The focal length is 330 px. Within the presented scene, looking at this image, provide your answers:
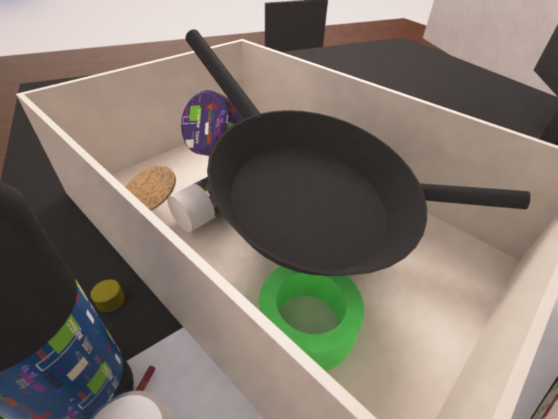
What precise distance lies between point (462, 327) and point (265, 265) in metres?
0.251

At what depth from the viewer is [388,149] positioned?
16.38 inches

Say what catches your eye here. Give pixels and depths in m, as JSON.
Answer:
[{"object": "coaster", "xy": [153, 186], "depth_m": 0.493}, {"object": "pan", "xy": [311, 186], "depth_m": 0.405}, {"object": "cylinder", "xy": [107, 295], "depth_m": 0.390}]

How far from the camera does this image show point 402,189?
0.394 metres

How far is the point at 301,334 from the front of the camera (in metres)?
0.330

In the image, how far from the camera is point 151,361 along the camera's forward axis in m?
0.355

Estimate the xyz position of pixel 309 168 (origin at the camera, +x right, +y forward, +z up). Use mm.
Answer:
(39, 425, 52)

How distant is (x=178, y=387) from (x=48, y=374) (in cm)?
14.5

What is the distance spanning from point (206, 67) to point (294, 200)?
0.725 feet

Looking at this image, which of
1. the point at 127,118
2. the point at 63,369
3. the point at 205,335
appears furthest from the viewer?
the point at 127,118

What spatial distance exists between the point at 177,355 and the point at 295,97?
18.80 inches

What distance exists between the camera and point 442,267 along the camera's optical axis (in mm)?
459

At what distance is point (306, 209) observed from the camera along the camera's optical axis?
379 millimetres

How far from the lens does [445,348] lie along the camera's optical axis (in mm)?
373

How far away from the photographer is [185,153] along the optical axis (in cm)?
65.2

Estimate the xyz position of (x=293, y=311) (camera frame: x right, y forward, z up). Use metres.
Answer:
(0.017, 0.401, -0.124)

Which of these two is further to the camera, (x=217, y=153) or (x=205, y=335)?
(x=217, y=153)

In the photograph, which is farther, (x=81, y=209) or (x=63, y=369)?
(x=81, y=209)
